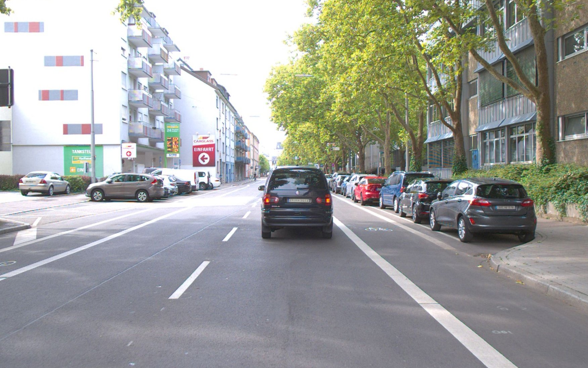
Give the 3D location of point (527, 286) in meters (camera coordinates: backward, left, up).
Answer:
(-7.92, -3.41, -1.41)

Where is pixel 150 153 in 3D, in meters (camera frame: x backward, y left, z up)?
(-62.74, 16.54, 3.37)

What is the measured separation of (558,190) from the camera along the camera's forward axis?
55.2 ft

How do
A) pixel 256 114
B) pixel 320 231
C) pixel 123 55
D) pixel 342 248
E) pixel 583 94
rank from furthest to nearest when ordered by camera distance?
pixel 256 114 → pixel 123 55 → pixel 583 94 → pixel 320 231 → pixel 342 248

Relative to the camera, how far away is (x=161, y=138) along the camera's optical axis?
57.3m

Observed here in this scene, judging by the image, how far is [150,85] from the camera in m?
57.3

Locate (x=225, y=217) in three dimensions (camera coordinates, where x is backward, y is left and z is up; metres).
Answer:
(-18.99, 2.41, -1.11)

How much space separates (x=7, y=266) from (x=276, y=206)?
215 inches

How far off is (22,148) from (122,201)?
67.4ft

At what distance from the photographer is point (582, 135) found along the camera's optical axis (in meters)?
25.5

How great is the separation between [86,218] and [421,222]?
41.6 feet

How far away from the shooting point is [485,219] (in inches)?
489

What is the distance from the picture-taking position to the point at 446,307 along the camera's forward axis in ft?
21.7

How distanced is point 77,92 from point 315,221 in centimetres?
4090

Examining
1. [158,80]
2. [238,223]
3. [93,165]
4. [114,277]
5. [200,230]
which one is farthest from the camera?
[158,80]

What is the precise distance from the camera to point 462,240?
520 inches

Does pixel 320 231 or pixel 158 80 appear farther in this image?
pixel 158 80

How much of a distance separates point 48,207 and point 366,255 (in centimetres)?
2053

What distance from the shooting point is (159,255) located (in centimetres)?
1063

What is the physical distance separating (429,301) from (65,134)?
1816 inches

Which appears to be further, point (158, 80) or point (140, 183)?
point (158, 80)

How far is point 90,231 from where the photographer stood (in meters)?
15.8
